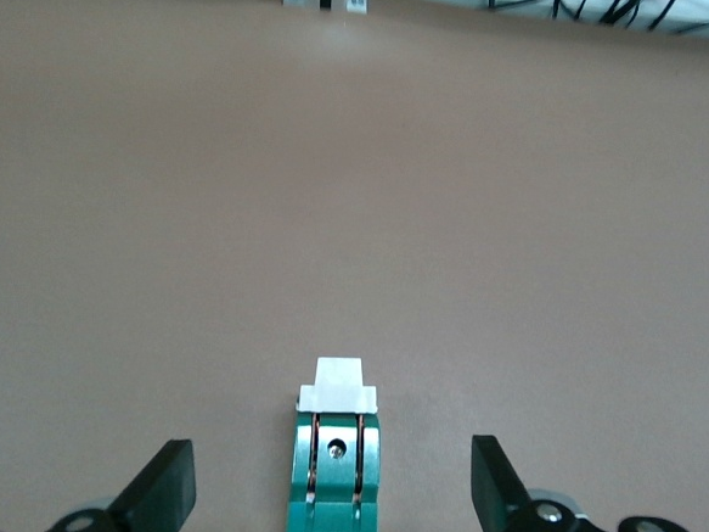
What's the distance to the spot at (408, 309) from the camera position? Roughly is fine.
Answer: I'd estimate 30 centimeters.
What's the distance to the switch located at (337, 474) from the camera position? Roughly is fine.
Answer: I'd estimate 21 centimeters.
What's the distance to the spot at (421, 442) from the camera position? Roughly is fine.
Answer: I'd estimate 27 centimeters.
